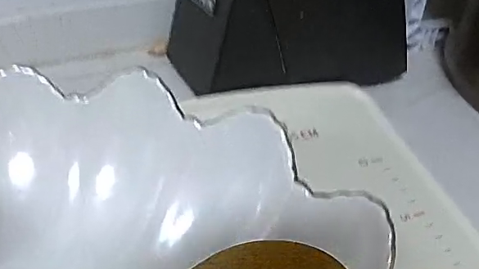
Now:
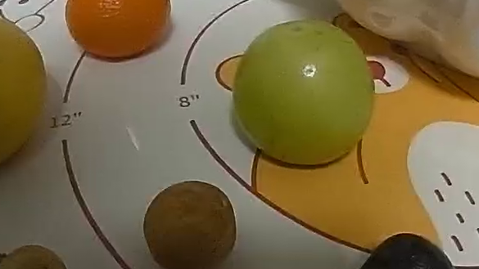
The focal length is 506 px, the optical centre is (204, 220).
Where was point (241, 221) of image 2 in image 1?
out of view
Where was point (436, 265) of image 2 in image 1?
out of view
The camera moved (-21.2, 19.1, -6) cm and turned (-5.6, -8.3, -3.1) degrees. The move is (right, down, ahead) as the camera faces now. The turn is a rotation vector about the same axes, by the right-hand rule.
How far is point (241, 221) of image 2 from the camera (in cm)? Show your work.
In image 1: out of view, so can't triangulate
Depth by eye ≈ 15.9 cm
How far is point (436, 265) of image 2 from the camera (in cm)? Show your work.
In image 1: out of view, so can't triangulate
Depth by eye ≈ 12.0 cm
